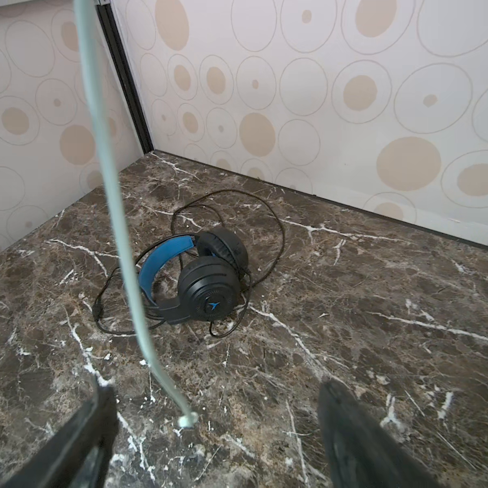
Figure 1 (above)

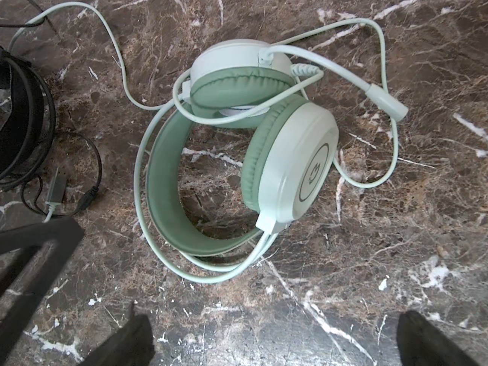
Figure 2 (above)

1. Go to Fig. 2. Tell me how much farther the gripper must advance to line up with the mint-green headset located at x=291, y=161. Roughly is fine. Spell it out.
Eleven centimetres
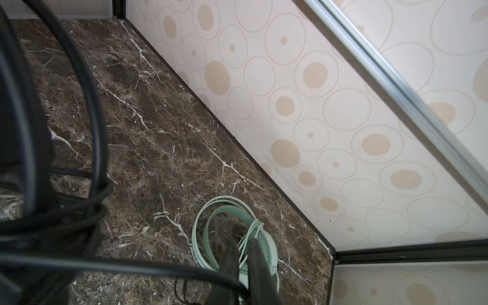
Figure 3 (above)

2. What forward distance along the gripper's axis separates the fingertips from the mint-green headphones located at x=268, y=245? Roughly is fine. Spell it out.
Nineteen centimetres
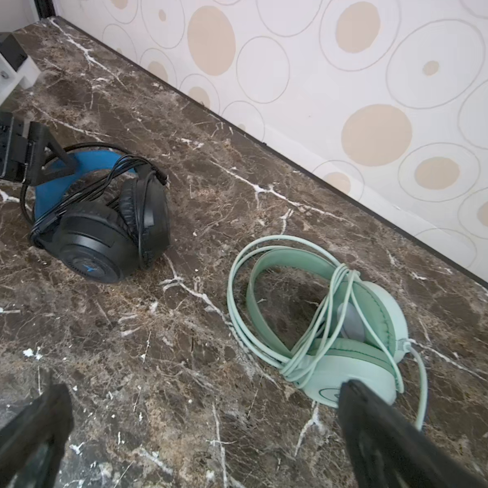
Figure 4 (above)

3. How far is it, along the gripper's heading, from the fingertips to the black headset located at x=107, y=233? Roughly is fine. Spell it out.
Twenty centimetres
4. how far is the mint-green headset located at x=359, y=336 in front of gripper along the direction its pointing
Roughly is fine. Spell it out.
Seventeen centimetres
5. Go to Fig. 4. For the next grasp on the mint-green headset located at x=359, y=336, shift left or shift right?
Right
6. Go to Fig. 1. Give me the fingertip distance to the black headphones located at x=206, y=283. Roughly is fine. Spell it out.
Thirty-one centimetres
